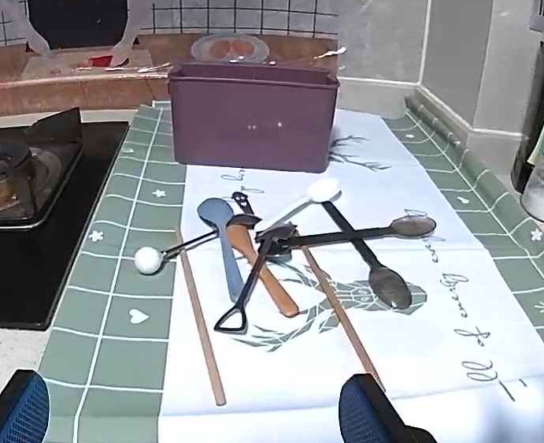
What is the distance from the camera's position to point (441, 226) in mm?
491

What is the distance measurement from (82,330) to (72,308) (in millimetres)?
26

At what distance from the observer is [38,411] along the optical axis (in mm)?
95

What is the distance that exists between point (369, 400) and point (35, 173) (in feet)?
1.665

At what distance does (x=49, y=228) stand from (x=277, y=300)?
0.229 metres

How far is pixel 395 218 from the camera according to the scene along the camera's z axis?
0.494 meters

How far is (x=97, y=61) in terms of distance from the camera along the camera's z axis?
2.284 ft

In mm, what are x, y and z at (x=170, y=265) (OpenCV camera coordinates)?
(-85, 37, 400)

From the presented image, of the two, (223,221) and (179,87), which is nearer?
(223,221)

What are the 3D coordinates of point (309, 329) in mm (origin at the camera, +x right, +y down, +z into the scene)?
(28, 78, 349)

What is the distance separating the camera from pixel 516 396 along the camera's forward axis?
0.275m

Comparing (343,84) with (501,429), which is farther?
(343,84)

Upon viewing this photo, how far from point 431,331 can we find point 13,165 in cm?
43.8

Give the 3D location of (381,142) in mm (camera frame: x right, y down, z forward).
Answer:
(157, -112, 673)

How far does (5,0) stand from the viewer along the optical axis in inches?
24.32

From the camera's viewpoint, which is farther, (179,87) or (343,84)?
(343,84)

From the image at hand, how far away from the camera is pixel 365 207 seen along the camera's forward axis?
51.1 centimetres

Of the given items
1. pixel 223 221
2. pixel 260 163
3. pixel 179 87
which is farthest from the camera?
pixel 260 163

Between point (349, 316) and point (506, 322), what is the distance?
13.9cm

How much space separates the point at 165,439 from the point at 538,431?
0.803 feet

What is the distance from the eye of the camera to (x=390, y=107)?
0.772m

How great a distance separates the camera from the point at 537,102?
21.07 inches

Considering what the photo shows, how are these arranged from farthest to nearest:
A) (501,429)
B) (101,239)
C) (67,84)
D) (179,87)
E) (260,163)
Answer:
1. (67,84)
2. (260,163)
3. (179,87)
4. (101,239)
5. (501,429)
